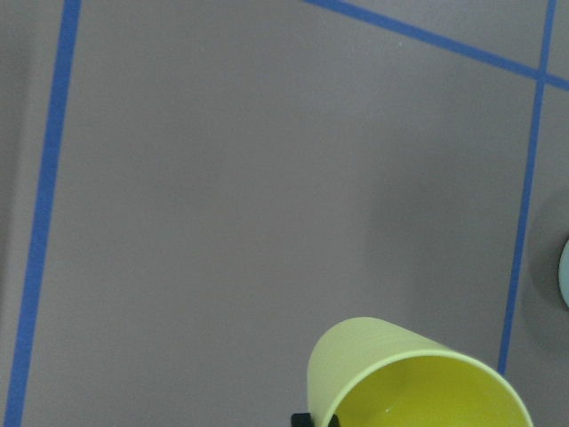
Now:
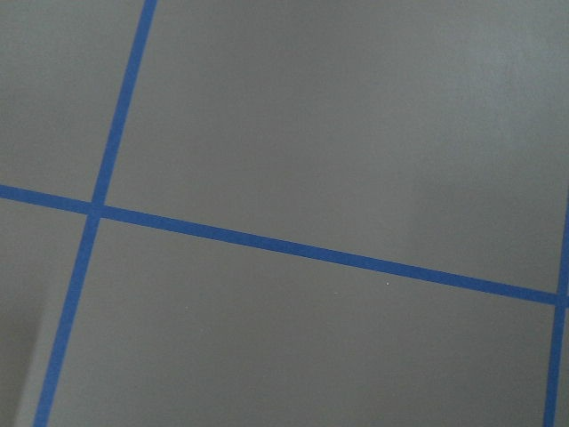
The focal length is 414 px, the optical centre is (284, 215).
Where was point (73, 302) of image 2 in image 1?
[70, 35]
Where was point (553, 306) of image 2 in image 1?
[535, 81]
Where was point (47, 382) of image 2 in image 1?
[48, 124]
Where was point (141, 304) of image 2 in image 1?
[151, 44]
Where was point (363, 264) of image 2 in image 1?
[376, 24]
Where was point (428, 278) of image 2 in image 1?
[434, 45]
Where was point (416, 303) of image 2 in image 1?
[423, 68]
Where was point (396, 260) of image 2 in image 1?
[407, 23]
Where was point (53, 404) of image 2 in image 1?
[58, 149]
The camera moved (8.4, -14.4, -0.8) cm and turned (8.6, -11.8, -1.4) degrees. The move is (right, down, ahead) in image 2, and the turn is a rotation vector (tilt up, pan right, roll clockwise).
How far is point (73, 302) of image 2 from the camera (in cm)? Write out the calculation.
In image 1: (70, 35)
Lens distortion: small
Corrected for the turn = (70, 35) rotated by (-8.6, 11.8, 1.4) degrees = (180, 112)
Shift in y = 112 - 302 = -190 px
Pixels from centre = 112 - 215 = -103 px
Depth = (focal length × move down - pixels from centre × move ahead) / shift = (414 × (-14.4) - (-103) × (-0.8)) / (-190) = (-5961.6 - 82.4) / (-190) = -6044 / (-190) = 31.8 cm
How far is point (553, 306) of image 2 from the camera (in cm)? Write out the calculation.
In image 1: (535, 81)
Lens distortion: small
Corrected for the turn = (535, 81) rotated by (-8.6, 11.8, 1.4) degrees = (660, 139)
Shift in y = 139 - 306 = -167 px
Pixels from centre = 139 - 215 = -76 px
Depth = (focal length × move down - pixels from centre × move ahead) / shift = (414 × (-14.4) - (-76) × (-0.8)) / (-167) = (-5961.6 - 60.8) / (-167) = -6022.4 / (-167) = 36.1 cm
